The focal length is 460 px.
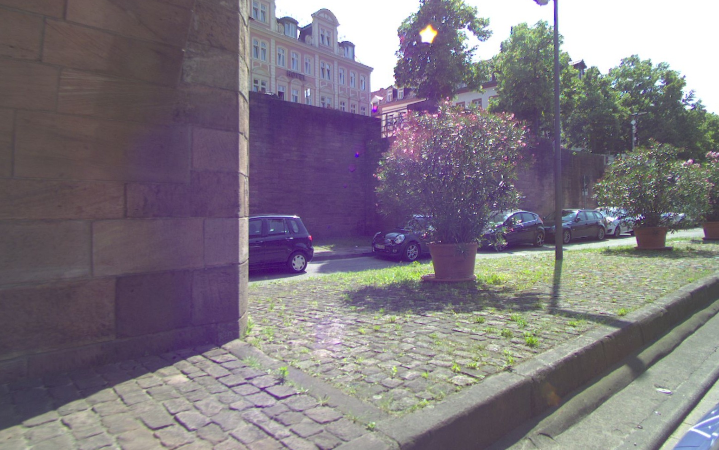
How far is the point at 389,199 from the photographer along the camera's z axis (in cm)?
747

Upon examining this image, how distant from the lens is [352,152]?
20.8m

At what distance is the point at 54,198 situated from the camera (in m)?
2.79

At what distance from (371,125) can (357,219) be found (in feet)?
14.4

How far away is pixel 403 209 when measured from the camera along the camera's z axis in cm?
702

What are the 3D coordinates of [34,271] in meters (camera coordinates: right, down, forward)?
(-2.00, 0.28, 2.74)

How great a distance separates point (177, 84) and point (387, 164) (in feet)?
13.5

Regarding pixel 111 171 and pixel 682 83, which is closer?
pixel 111 171

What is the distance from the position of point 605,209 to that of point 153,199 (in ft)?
43.3

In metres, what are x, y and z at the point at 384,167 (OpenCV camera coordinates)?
(0.40, -0.88, 7.39)

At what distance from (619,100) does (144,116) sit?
40960mm

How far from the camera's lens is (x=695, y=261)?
9.07 m

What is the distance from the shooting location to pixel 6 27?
233cm

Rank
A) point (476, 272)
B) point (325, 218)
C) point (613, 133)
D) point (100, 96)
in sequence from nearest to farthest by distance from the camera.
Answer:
point (100, 96), point (476, 272), point (325, 218), point (613, 133)

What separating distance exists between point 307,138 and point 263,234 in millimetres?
8333

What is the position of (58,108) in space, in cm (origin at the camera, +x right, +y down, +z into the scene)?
(-184, -68, 268)

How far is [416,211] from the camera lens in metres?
7.01

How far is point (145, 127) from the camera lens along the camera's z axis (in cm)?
306

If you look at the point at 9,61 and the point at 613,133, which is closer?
the point at 9,61

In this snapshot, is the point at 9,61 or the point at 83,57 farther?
the point at 83,57

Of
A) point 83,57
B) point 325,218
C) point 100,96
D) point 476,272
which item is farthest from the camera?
point 325,218

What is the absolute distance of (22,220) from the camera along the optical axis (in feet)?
8.79

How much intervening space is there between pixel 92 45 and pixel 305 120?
16.7 metres
